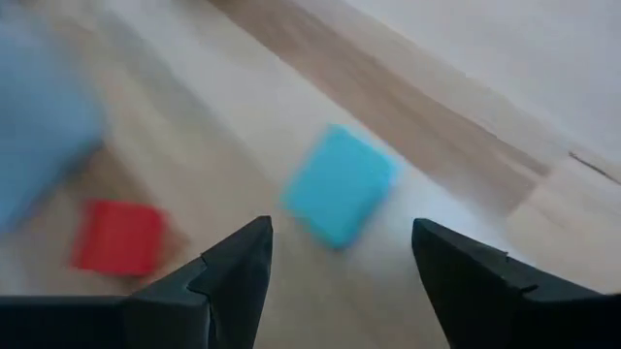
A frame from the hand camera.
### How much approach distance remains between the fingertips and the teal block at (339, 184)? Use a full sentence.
Along the tool axis, the teal block at (339, 184) sits beyond the tool tip by 1.4 centimeters.

